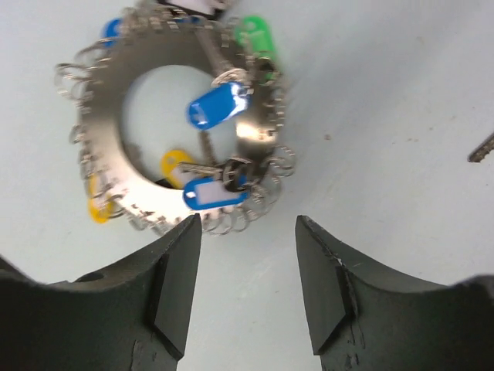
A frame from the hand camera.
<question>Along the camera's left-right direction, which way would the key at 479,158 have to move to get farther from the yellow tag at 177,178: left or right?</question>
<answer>right</answer>
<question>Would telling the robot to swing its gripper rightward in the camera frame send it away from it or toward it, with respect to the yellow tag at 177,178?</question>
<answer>away from it</answer>
